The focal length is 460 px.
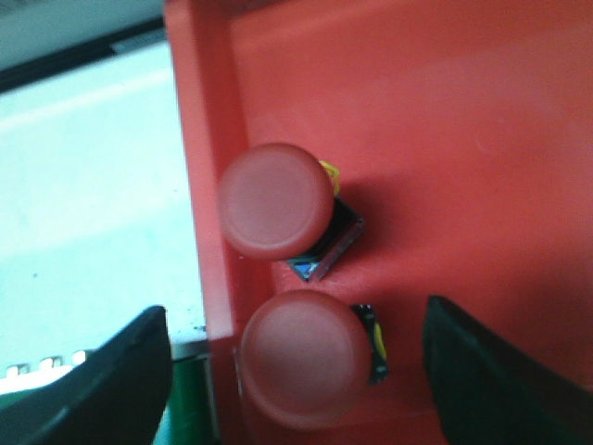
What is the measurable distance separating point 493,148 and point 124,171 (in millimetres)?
189

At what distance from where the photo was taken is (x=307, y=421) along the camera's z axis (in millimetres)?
126

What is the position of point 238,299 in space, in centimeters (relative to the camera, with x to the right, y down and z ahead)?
(-2.3, 3.7, 19.1)

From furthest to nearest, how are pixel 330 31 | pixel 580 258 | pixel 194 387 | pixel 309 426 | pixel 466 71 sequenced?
1. pixel 330 31
2. pixel 466 71
3. pixel 580 258
4. pixel 194 387
5. pixel 309 426

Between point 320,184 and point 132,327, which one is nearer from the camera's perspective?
point 132,327

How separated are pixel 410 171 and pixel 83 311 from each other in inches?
7.07

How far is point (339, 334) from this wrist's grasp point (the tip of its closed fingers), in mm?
16

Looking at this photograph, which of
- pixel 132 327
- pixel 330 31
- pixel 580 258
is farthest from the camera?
pixel 330 31

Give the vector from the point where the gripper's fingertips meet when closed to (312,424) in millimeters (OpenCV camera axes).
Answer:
(2, 26, 10)

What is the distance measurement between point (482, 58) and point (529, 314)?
119 mm

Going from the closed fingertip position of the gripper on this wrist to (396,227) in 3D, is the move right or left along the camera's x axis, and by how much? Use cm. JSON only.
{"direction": "right", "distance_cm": 4.4}

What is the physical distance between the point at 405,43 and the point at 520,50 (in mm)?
53

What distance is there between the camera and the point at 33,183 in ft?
0.865

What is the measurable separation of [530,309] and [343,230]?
0.084m

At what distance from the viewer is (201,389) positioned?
15.3cm

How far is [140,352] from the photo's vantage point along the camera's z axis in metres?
0.093

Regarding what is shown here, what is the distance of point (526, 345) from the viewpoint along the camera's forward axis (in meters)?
0.185

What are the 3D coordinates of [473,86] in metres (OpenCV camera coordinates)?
(0.085, -0.059, 0.217)

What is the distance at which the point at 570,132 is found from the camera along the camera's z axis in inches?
7.93

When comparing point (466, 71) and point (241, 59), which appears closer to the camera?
point (466, 71)

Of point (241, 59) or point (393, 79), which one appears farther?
point (241, 59)

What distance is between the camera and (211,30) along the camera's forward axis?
24.0 centimetres

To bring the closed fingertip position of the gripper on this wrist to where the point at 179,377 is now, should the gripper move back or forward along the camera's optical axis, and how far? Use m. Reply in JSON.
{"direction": "forward", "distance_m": 0.031}

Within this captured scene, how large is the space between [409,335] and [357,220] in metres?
0.056

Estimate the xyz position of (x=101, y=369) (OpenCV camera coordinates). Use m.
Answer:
(-0.035, 0.028, 0.083)

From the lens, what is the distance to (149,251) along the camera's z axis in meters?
0.238

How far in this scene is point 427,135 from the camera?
0.217 metres
